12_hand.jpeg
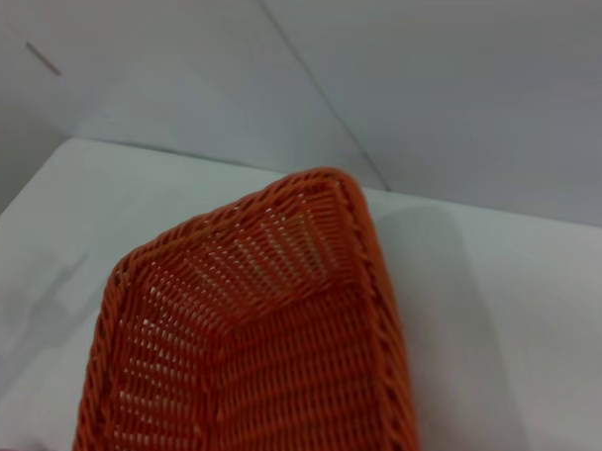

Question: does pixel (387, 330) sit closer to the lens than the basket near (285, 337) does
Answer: Yes.

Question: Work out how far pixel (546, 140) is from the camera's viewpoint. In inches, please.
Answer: 12.8 inches.

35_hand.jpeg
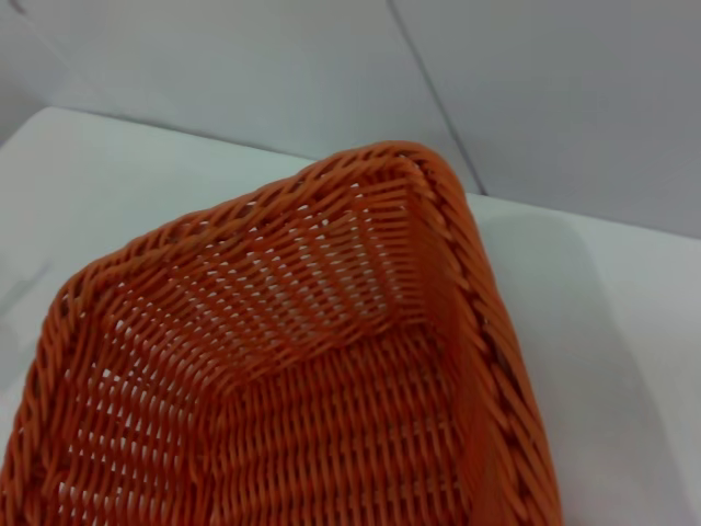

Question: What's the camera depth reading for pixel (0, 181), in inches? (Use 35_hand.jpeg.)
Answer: 26.7 inches.

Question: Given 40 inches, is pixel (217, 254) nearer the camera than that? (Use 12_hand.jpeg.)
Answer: Yes.

